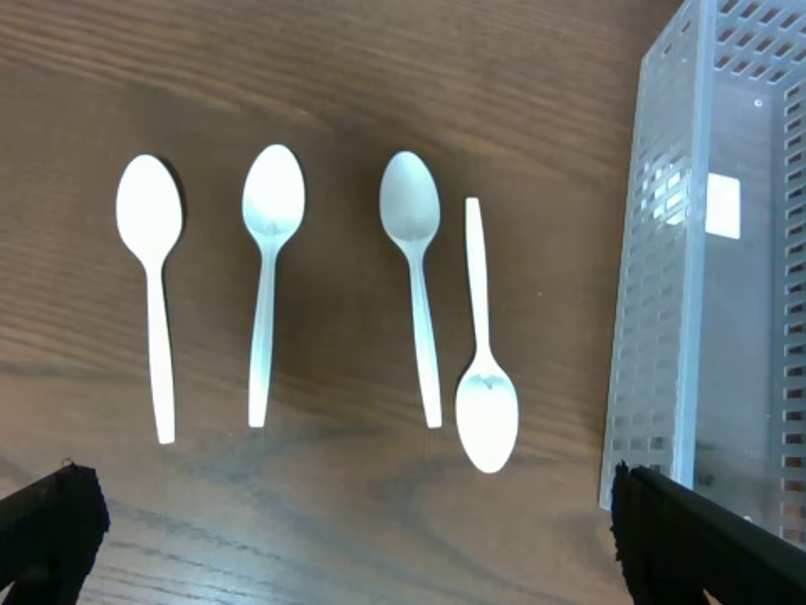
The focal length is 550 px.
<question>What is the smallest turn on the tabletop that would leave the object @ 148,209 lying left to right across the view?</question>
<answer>84°</answer>
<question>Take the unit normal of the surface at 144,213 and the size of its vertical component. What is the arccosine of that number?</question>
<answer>5°</answer>
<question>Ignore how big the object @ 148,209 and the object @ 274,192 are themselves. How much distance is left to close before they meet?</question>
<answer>1.4 inches</answer>
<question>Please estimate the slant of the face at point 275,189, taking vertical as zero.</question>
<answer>85°</answer>
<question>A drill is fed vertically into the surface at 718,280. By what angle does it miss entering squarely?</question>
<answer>1°</answer>
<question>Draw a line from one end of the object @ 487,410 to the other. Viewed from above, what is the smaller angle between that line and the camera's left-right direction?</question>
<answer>89°</answer>
